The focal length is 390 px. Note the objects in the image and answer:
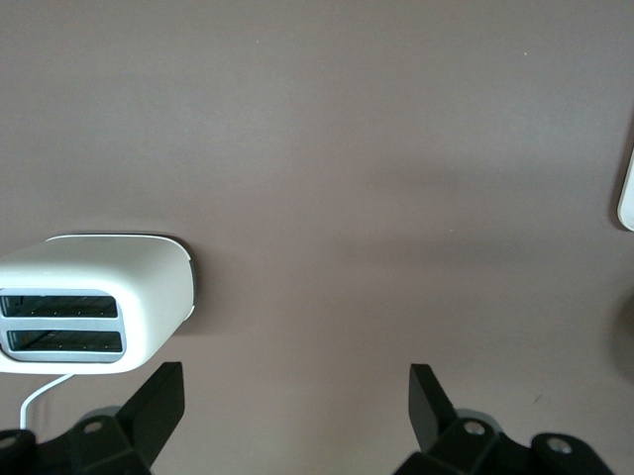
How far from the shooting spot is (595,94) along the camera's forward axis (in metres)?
0.500

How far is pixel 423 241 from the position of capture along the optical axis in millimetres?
551

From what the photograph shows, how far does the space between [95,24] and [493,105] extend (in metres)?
0.530

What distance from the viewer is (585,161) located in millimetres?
520

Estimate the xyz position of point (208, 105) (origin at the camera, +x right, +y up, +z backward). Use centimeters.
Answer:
(-14.9, 18.3, -51.2)

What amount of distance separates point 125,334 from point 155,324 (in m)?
0.032

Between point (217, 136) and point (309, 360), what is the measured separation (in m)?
0.361

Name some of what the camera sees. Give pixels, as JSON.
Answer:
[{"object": "cream toaster", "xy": [94, 297]}]

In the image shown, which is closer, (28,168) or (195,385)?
(28,168)

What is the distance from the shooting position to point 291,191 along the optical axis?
53.7 centimetres

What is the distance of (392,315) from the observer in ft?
1.897

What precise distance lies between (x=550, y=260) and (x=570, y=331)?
0.395 ft

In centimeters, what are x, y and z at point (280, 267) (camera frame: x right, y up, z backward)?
(-5.8, -3.8, -56.4)

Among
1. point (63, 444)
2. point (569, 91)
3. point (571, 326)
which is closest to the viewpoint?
point (63, 444)

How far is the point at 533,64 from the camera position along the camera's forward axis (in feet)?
1.617

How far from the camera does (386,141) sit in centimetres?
51.9

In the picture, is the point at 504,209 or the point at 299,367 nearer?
the point at 504,209

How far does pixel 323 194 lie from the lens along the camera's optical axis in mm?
537
